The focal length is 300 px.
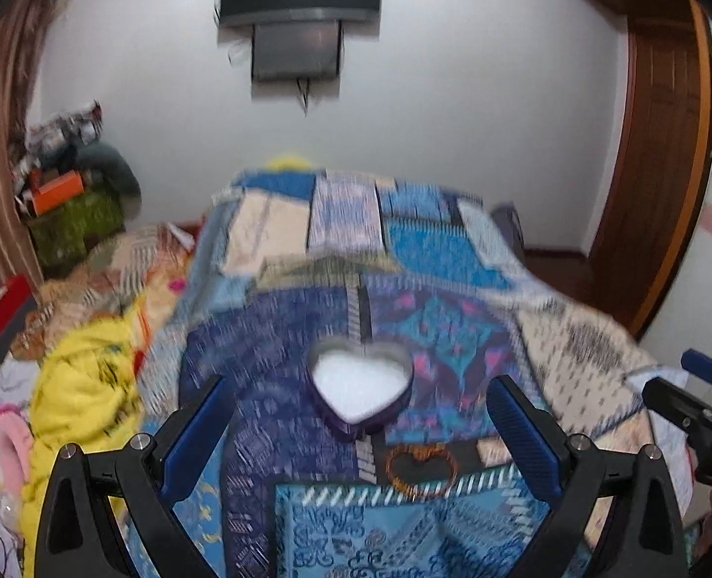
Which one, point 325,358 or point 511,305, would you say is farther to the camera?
point 511,305

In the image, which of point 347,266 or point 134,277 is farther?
point 134,277

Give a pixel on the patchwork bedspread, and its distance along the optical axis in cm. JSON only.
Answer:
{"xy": [360, 541], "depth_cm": 15.5}

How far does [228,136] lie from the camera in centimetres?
125.0

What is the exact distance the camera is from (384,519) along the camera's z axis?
172mm

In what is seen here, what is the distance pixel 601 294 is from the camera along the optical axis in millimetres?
1572

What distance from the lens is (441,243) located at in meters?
0.69

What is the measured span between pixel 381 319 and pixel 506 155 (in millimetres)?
1570

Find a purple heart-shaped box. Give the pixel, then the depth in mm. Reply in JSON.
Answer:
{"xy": [360, 393], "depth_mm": 250}

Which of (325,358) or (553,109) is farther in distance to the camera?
(553,109)

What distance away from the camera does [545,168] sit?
148.1cm

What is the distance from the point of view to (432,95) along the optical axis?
1232 millimetres

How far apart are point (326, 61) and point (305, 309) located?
4.076 feet

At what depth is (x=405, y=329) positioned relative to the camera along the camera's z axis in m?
0.33

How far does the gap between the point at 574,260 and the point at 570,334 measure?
205.7 centimetres

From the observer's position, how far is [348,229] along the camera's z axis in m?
0.68

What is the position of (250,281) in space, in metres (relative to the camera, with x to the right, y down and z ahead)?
(-0.164, -0.011, 0.451)

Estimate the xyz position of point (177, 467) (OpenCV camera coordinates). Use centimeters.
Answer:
(-4.9, 4.9, 6.2)

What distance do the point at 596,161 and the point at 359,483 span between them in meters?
2.31

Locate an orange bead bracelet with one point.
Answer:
(421,470)
